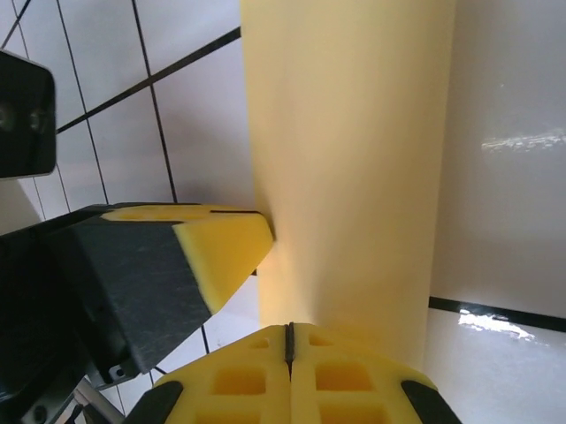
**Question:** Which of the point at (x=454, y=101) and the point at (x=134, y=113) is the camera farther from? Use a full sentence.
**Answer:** Depth comparison of the point at (x=454, y=101) and the point at (x=134, y=113): the farther is the point at (x=134, y=113).

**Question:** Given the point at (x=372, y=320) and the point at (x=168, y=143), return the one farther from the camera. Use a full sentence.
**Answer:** Comparing how far the point at (x=372, y=320) and the point at (x=168, y=143) are from the camera, the farther is the point at (x=168, y=143).

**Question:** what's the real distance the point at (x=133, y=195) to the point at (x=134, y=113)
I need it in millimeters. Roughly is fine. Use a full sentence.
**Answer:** Between the point at (x=133, y=195) and the point at (x=134, y=113), the distance is 55 mm.

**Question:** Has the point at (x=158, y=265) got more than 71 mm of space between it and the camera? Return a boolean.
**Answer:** true

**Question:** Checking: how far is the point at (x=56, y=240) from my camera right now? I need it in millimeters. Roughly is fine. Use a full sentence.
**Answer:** In this image, the depth of the point at (x=56, y=240) is roughly 120 mm.

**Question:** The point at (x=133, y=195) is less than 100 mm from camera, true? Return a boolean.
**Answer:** false

